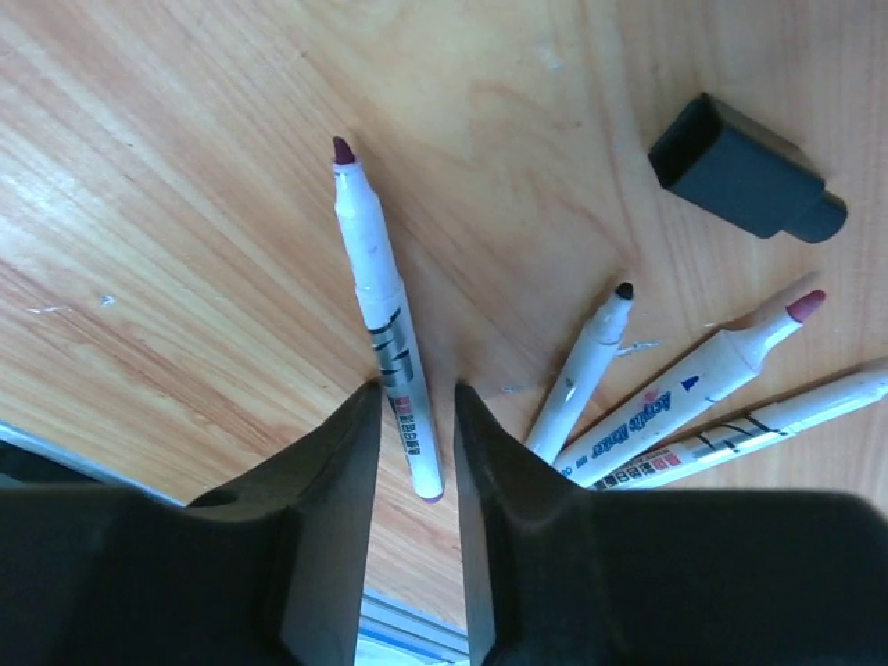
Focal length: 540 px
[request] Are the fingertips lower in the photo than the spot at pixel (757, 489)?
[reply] no
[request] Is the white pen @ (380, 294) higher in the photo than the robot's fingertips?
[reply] yes
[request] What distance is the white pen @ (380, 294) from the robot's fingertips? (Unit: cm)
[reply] around 4.9 centimeters
